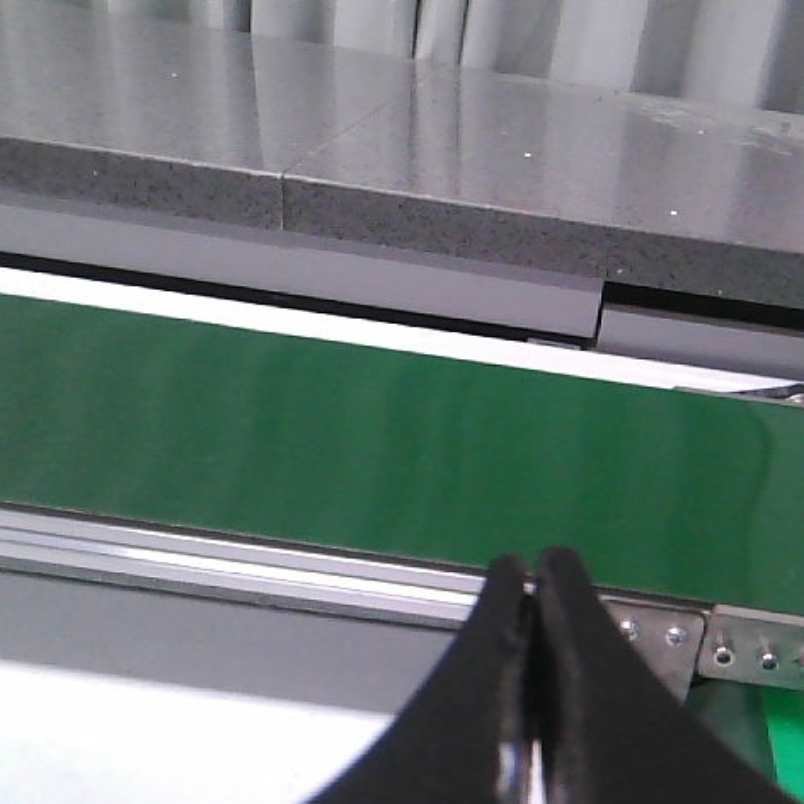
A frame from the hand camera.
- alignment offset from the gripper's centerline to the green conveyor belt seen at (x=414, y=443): Left: 5.0 cm, down: 6.9 cm.
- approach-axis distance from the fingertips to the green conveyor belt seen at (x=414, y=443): 21.2 cm.
